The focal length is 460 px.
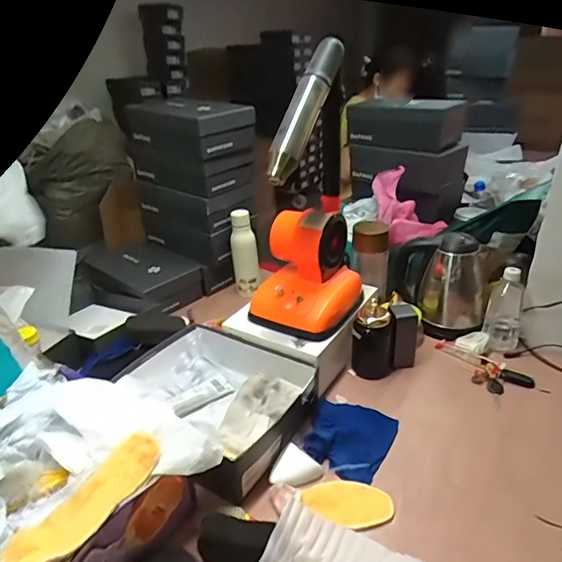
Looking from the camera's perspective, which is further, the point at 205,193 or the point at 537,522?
the point at 205,193

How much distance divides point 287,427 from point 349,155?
2.855ft

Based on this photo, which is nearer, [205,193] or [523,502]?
[523,502]

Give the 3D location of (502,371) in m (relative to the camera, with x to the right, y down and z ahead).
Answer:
(0.442, 0.181, 0.920)

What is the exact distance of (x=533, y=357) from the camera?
961mm

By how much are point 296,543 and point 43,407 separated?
0.410m

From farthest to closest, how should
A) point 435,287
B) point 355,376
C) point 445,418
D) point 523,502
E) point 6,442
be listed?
point 435,287 > point 355,376 > point 445,418 > point 523,502 > point 6,442

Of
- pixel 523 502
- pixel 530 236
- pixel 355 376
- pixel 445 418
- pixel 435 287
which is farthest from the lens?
pixel 530 236

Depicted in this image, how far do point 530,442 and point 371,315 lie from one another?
34.1 cm

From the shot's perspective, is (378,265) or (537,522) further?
(378,265)

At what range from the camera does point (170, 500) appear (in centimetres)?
63.8

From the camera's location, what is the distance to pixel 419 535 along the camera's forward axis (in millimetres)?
653

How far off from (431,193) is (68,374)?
3.364 ft

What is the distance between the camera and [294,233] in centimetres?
89.0

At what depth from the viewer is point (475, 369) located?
3.070ft

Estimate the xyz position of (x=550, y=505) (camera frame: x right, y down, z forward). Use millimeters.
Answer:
(395, 330, 676)

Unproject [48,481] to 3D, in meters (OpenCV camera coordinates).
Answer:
(-0.299, 0.259, 0.594)

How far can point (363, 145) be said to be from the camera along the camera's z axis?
1.376 metres

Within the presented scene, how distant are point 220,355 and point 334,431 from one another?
0.324 m

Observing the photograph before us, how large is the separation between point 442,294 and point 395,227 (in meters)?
0.198

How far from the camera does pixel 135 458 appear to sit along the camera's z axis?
59.3 centimetres

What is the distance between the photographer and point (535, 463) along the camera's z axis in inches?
29.26

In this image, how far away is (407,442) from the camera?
2.598 ft
